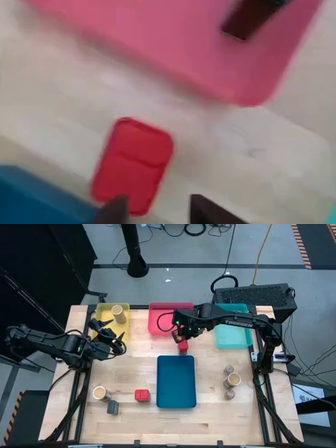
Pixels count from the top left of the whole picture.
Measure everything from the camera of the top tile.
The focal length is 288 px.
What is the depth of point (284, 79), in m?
0.267
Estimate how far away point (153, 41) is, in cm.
27.4
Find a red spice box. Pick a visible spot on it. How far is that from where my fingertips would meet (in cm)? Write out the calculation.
Where the fingertips would meet: pixel (159, 204), depth ≈ 10.9 cm
Red spice box: pixel (131, 165), depth ≈ 20.5 cm
Forward = object depth − fingertip depth = 20.5 − 10.9 = 9.6 cm
Right of the fingertips ≈ -1.0 cm
Down from the fingertips ≈ -1.2 cm
Straight-line distance = √(forward² + right² + down²) = √(9.6² + (-1.0)² + (-1.2)²) = 9.7 cm
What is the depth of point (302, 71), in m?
0.266
